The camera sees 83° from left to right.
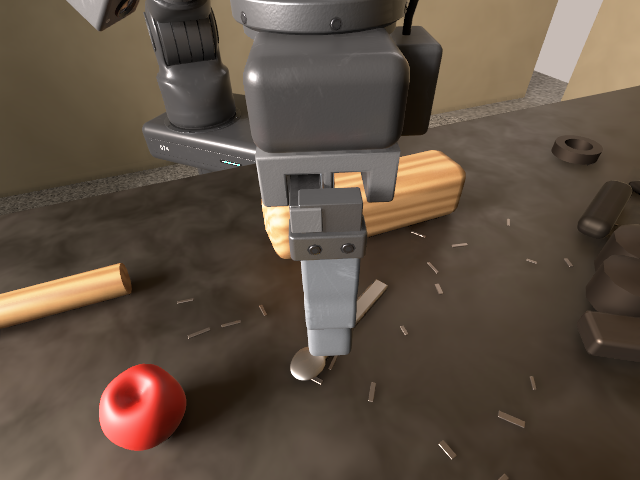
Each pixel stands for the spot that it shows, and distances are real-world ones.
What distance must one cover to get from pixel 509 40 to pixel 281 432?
3.174 meters

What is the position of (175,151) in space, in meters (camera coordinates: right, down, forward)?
(-0.326, -0.200, 0.821)

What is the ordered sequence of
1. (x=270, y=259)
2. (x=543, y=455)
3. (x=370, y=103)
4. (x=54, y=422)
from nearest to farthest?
(x=370, y=103)
(x=543, y=455)
(x=54, y=422)
(x=270, y=259)

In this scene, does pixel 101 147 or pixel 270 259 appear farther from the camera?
pixel 101 147

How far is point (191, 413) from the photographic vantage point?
30.8 centimetres

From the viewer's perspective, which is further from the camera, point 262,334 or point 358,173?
point 358,173

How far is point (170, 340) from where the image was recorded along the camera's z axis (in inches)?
14.26

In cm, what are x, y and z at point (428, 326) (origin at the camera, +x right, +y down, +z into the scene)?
(11.0, 8.8, 36.9)

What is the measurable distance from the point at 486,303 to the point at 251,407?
0.260 m

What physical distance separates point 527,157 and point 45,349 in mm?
718

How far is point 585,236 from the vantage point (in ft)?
1.527

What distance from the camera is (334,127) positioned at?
0.108 meters

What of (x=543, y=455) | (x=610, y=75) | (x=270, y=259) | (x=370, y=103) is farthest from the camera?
(x=610, y=75)

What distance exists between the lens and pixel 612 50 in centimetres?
226.0

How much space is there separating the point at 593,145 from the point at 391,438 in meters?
0.600

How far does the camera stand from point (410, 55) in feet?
0.436

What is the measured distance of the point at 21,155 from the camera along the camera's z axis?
1975 mm

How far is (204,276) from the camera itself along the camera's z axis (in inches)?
16.78

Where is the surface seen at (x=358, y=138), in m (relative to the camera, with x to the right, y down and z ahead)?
(0.012, -0.031, 0.111)

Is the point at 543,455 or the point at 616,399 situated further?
the point at 616,399

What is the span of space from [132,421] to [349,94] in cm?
26.5

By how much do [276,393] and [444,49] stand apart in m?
2.763

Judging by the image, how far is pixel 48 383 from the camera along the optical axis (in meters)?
0.331
